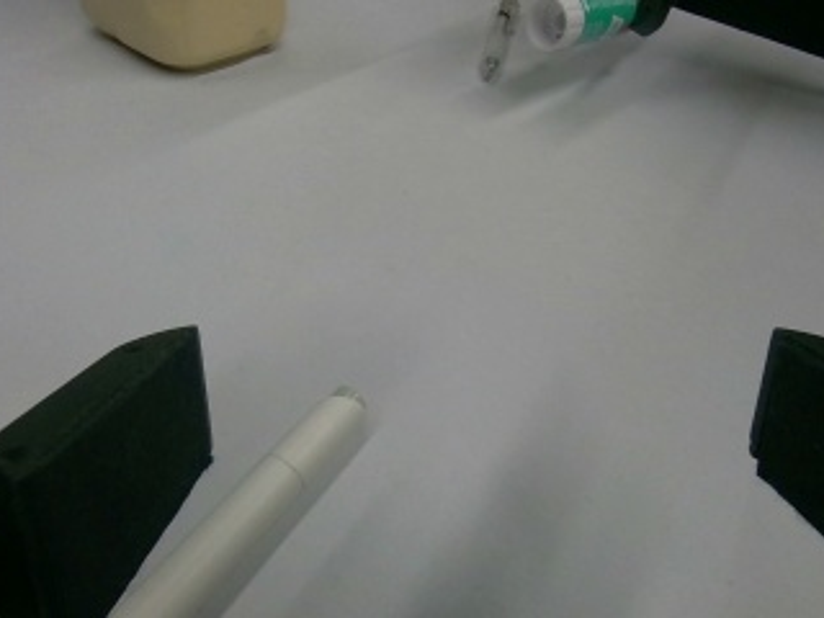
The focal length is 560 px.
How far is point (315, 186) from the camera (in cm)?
23.0
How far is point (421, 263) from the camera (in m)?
0.209
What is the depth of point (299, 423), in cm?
14.7
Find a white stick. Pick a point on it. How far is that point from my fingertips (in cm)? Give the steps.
Where the fingertips would meet: at (480, 341), depth ~ 11.2 cm
White stick: at (258, 503), depth ~ 13.4 cm
Forward = object depth - fingertip depth = 13.4 - 11.2 = 2.2 cm
Right of the fingertips ~ -5.1 cm
Down from the fingertips ~ 4.0 cm
Total distance = sqrt(forward**2 + right**2 + down**2) = sqrt(2.2**2 + (-5.1)**2 + 4.0**2) = 6.8 cm
